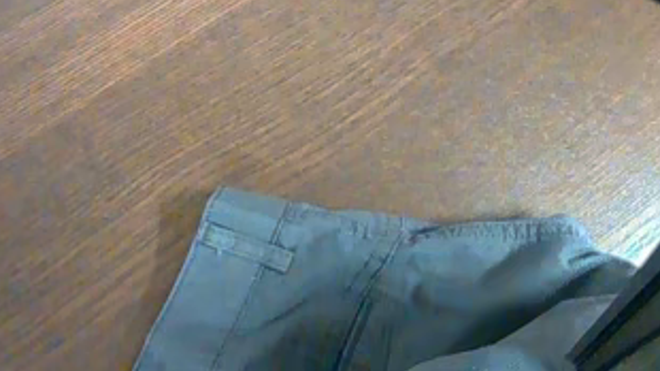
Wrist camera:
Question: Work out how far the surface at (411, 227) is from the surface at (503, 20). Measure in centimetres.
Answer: 14.5 centimetres or so.

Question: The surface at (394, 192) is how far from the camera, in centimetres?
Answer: Somewhere near 39.6 centimetres.

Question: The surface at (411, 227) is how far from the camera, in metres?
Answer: Approximately 0.389 metres.

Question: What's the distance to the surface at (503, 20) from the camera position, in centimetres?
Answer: 42.3 centimetres.

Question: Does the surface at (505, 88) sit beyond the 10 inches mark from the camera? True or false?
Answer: true

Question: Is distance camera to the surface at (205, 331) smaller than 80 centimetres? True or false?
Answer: true

